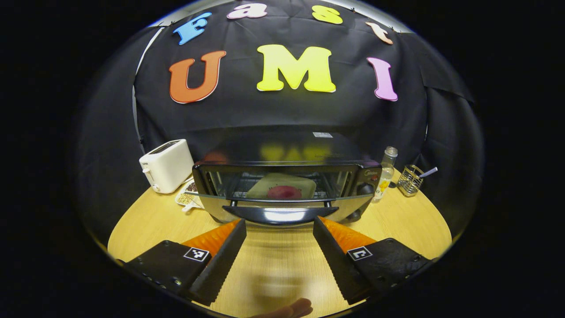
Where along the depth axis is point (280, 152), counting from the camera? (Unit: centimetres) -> 24.5cm
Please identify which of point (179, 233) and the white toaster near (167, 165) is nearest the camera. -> point (179, 233)
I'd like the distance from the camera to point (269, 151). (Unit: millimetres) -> 249mm
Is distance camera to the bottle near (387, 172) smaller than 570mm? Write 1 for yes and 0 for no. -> 1
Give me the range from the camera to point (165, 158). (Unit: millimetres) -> 338mm
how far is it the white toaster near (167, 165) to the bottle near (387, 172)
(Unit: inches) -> 25.4in
